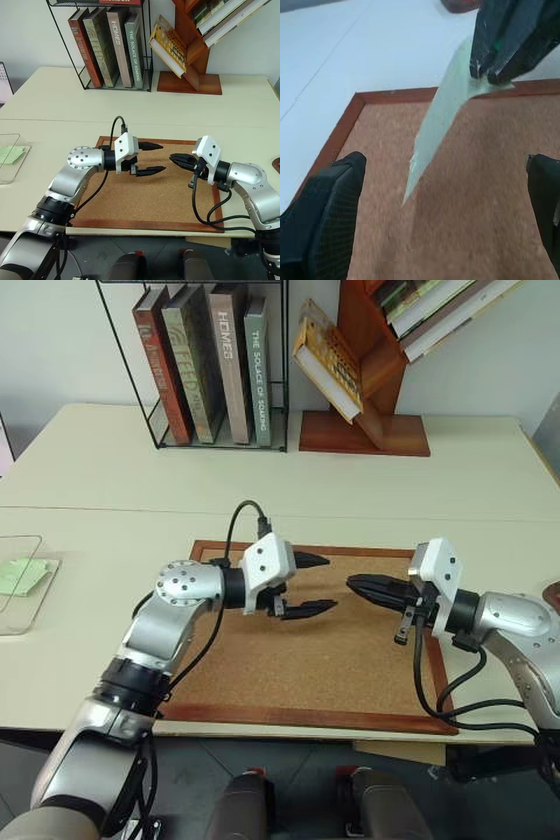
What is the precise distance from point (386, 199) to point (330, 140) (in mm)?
89

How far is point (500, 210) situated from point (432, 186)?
4.7 cm

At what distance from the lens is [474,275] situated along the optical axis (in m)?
0.155

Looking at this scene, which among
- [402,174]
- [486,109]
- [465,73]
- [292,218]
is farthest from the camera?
[486,109]

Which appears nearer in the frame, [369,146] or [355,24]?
[369,146]

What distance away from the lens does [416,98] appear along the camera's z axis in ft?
0.908

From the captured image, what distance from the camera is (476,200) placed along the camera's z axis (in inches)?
7.31

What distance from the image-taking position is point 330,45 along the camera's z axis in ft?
1.435

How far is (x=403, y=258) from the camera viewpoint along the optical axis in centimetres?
17.1

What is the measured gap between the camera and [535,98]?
23.8 centimetres

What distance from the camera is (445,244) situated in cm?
17.1

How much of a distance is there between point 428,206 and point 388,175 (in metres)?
0.042

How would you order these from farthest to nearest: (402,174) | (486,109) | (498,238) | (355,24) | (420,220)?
(355,24), (486,109), (402,174), (420,220), (498,238)

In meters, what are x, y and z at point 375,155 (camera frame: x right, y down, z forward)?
(-0.034, 0.012, 0.237)

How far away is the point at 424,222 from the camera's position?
0.602ft

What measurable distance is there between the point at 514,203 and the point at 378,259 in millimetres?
84

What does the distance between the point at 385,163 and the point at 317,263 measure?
168mm

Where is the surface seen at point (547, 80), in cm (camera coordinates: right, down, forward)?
(10.2, -4.7, 24.5)

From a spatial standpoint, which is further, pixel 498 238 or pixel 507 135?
pixel 507 135

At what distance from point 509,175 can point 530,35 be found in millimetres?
115

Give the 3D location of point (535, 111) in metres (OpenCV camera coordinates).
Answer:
(0.086, -0.021, 0.227)

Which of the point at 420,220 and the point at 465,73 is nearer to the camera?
the point at 465,73

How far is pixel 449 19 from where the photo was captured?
0.405 m
